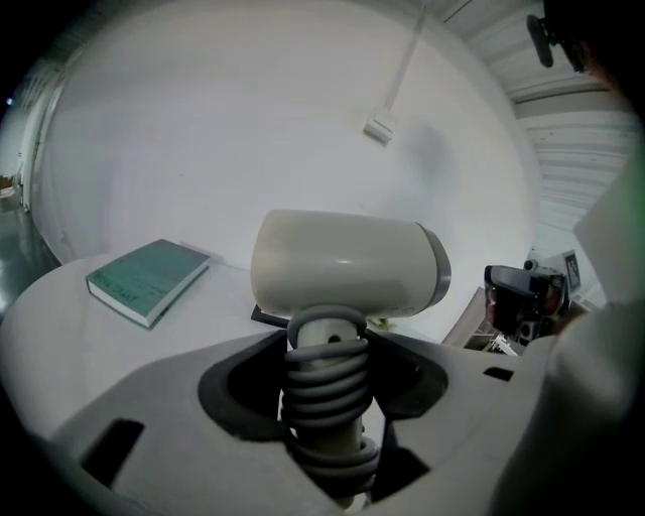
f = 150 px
**Question:** Estimate the true distance between the hair dryer at pixel (344, 264) and pixel (250, 227). I need it in m.
**Answer:** 0.424

**Question:** hey which is further back, pixel (459, 283) or the hair dryer at pixel (344, 264)
**Answer:** pixel (459, 283)

**Question:** Estimate the camera's range to pixel (212, 293). I need it in m.
**Answer:** 0.286

**Question:** Range to pixel (321, 151) (m)?
**Answer:** 0.390

**Question:** Taking depth into account, what's the distance between pixel (331, 304) and pixel (381, 266) (m)?
**Answer:** 0.039

